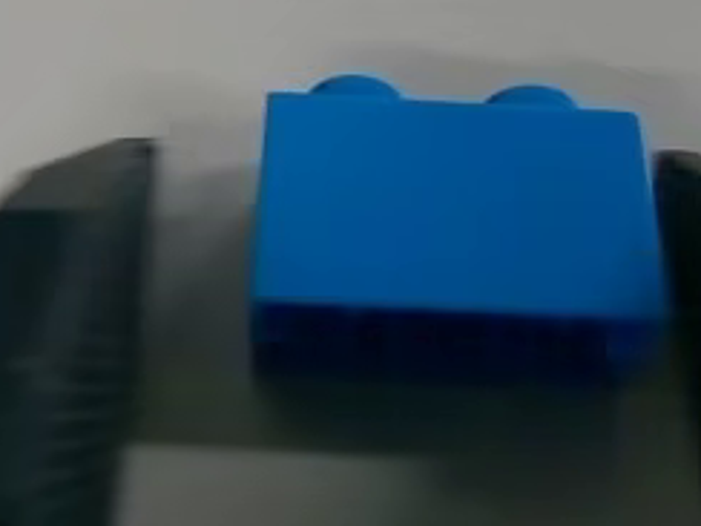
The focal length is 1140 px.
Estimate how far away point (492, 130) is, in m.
0.093
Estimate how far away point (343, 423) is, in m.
0.093
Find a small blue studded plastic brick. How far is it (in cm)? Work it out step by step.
Position in the image: (461, 231)
Edges: (257, 221), (658, 246)
Size in the image = √((658 − 257)² + (246 − 221)²) = 402 px
Actual size ≈ 3.1 cm
Distance = focal length × actual size / size in the image = 1140 × 3.1 / 402 = 8.8 cm
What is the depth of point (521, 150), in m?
0.092
